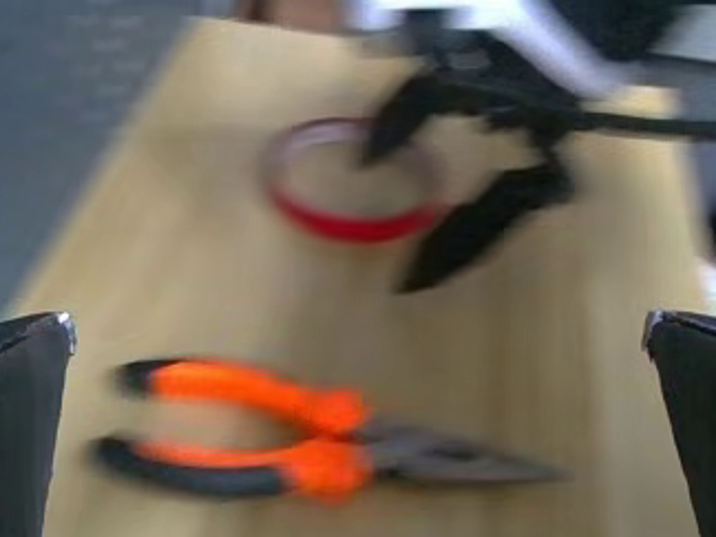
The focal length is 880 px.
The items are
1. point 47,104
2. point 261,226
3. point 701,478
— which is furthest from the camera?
point 261,226

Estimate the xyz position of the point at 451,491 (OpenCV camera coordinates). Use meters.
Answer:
(0.032, 0.079, 0.309)

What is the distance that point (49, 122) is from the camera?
35.3 centimetres

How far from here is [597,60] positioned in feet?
1.079

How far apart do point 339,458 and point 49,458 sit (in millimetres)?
213

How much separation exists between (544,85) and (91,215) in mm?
206

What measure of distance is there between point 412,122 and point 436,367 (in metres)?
0.113

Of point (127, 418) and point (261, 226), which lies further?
point (261, 226)

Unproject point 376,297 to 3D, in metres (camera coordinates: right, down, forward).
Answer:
(0.007, 0.013, 0.378)

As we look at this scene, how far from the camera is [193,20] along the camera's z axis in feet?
1.780

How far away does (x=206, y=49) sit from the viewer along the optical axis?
518mm

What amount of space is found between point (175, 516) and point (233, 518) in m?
0.019

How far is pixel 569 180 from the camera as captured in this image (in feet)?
1.081

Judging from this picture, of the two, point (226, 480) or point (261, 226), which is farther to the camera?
point (261, 226)

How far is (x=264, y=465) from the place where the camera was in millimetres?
292

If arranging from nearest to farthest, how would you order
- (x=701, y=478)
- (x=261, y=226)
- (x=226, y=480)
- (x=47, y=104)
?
(x=701, y=478) < (x=226, y=480) < (x=47, y=104) < (x=261, y=226)

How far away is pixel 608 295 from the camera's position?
0.396 m

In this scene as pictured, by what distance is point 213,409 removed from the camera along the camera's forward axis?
12.64 inches

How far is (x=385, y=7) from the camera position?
320mm

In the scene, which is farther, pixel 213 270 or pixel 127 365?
pixel 213 270

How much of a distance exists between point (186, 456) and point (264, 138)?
21.3 cm

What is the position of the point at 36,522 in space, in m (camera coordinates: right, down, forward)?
(-0.034, 0.027, 0.090)

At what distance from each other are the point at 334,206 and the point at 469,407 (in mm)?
129
